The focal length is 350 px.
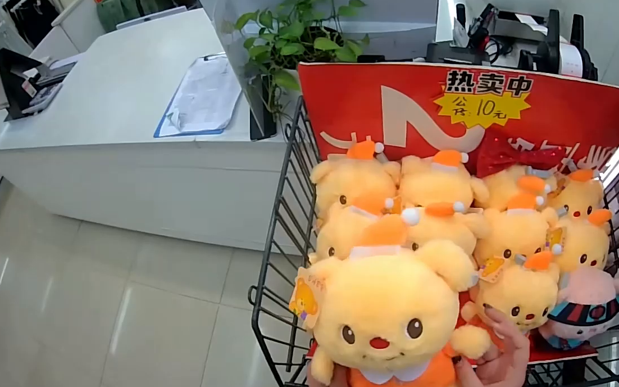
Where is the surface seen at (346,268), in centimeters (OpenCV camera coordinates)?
(3.3, 6.8, 30.6)

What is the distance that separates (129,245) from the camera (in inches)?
64.84

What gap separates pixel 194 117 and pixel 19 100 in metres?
1.08

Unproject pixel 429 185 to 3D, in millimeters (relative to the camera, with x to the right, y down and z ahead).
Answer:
(197, -13, 546)

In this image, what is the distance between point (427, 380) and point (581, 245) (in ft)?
1.38

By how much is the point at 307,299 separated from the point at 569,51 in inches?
23.89

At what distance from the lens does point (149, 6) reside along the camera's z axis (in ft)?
7.36

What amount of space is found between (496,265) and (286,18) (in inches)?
23.96

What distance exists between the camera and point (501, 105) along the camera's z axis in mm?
447

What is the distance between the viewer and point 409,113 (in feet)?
1.69

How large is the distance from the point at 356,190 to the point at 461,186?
179 mm

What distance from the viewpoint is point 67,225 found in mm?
1798

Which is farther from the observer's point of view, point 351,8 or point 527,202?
point 351,8

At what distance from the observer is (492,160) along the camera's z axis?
51.7 cm

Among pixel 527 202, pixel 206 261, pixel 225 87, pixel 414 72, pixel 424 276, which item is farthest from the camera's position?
pixel 206 261

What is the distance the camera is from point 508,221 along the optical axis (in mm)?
512

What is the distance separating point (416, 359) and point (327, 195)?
0.37 meters

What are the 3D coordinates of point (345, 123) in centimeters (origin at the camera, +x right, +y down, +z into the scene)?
(5.9, -11.8, 57.3)

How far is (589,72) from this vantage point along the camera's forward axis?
17.51 inches

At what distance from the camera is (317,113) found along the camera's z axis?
22.64 inches

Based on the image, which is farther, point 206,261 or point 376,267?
point 206,261

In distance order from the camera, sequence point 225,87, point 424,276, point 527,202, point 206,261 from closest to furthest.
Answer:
1. point 424,276
2. point 527,202
3. point 225,87
4. point 206,261
